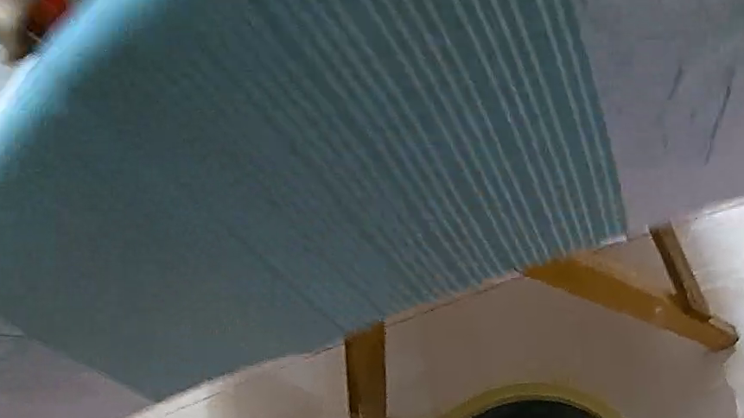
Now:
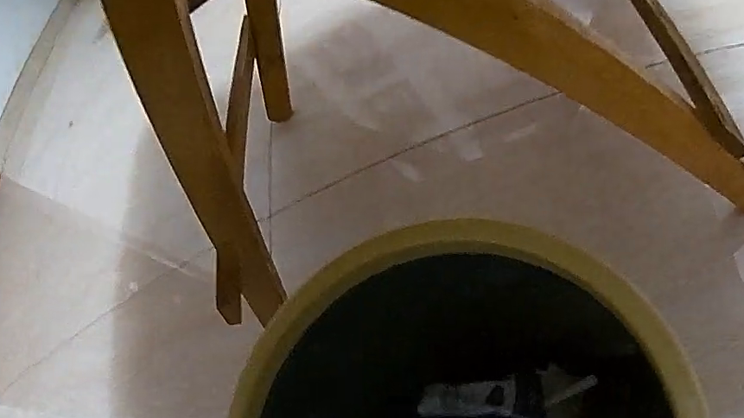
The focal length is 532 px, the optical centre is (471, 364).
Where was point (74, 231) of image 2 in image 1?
hidden
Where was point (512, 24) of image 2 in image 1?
[565, 274]
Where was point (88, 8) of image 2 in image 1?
hidden
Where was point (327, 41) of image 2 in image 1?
hidden
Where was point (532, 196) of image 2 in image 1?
[564, 338]
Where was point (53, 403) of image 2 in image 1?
out of view
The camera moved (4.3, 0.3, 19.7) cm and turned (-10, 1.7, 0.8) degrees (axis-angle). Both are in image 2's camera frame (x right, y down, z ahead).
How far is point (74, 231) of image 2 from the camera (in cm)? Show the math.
In image 1: hidden, so can't triangulate
Depth by eye: about 83.7 cm
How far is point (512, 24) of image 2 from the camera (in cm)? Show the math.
In image 1: (565, 274)
Lens distortion: too large to triangulate
Depth by eye: about 18.9 cm
